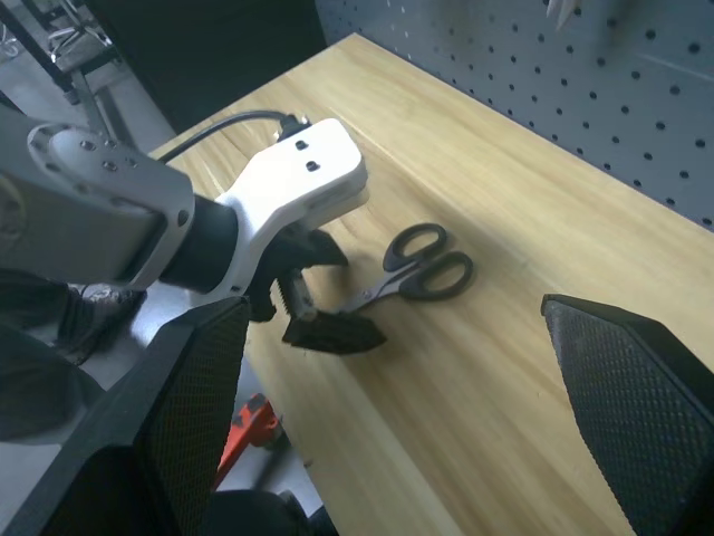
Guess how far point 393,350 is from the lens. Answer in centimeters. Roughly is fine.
28 cm
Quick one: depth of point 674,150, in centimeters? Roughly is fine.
25 cm
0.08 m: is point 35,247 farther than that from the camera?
Yes
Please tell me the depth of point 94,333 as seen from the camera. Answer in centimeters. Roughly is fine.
117 cm
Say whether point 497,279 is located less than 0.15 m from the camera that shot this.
No
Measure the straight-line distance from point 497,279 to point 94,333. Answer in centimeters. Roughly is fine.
119 cm
